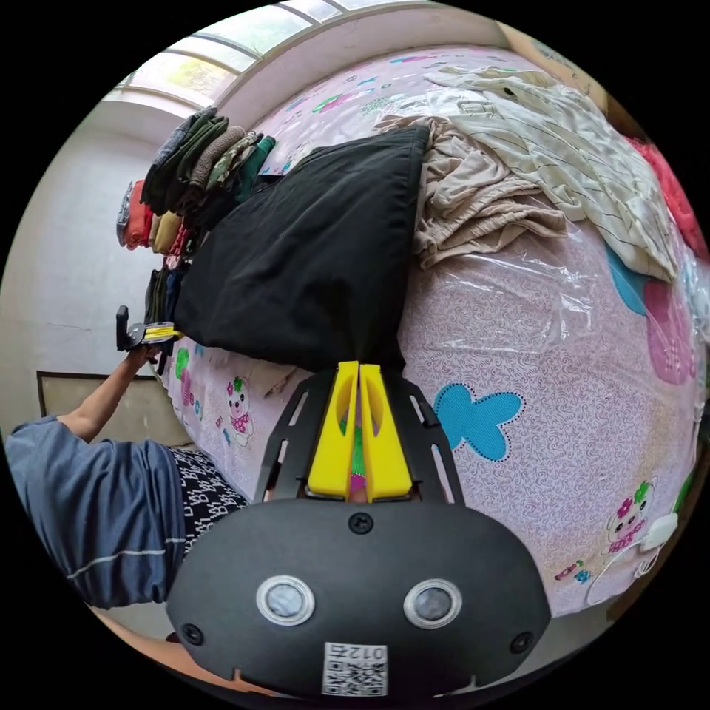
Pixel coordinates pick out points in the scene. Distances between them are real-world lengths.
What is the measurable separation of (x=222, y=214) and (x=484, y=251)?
38.31 inches

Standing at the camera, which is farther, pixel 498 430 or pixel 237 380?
pixel 237 380

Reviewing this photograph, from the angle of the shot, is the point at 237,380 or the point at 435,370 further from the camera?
the point at 237,380

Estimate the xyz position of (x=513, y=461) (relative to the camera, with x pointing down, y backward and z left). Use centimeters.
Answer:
(12.4, -19.4, -19.6)

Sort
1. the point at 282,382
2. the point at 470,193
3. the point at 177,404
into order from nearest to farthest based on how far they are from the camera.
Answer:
the point at 470,193
the point at 282,382
the point at 177,404

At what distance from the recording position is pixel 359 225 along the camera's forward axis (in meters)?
0.23

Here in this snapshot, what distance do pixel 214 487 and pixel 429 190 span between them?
2.394 feet

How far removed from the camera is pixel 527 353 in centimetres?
19.8

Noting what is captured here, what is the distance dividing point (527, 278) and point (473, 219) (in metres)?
0.11

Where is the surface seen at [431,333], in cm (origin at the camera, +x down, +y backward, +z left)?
(-3.7, -25.9, -9.9)

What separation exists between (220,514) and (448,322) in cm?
55.6

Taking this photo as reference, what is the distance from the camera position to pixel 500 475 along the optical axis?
0.656 feet

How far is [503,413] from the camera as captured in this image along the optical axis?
0.21 metres

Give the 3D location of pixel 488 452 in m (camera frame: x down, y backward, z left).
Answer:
(0.113, -0.212, -0.165)

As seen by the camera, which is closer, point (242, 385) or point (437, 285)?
point (437, 285)

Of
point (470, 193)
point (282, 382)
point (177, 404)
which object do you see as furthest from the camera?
point (177, 404)

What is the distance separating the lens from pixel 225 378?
51.1cm

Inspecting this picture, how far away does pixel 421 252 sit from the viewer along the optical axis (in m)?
0.26

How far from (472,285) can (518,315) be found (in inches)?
2.76

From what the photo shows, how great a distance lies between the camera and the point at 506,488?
0.19 metres

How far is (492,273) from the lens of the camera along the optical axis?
0.721 feet

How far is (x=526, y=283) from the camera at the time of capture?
0.20 m

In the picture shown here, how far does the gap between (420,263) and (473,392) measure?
188 millimetres
